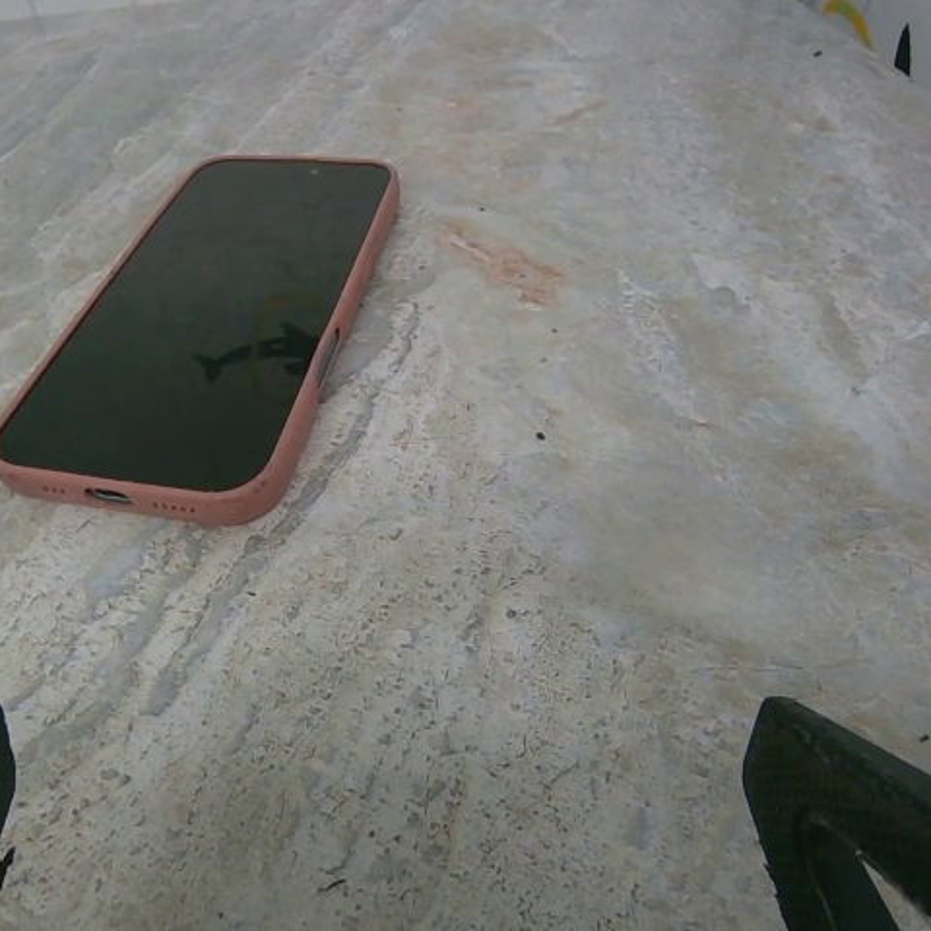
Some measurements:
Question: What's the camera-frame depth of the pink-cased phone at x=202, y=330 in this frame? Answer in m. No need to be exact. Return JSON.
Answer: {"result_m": 0.20}

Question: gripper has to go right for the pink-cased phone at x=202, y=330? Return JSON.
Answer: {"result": false}

